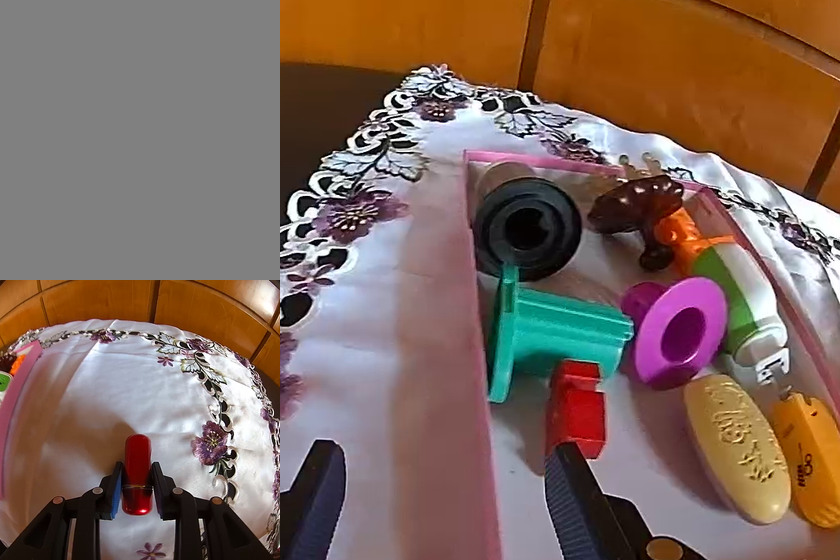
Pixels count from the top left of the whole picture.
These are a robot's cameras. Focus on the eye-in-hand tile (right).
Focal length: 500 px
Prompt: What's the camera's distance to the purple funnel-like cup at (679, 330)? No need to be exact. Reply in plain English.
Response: 0.24 m or so.

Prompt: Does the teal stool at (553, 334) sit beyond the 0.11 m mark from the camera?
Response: Yes

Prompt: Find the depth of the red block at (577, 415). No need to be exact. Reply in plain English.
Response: About 0.18 m from the camera.

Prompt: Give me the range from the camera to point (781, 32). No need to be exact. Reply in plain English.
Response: Approximately 0.48 m.

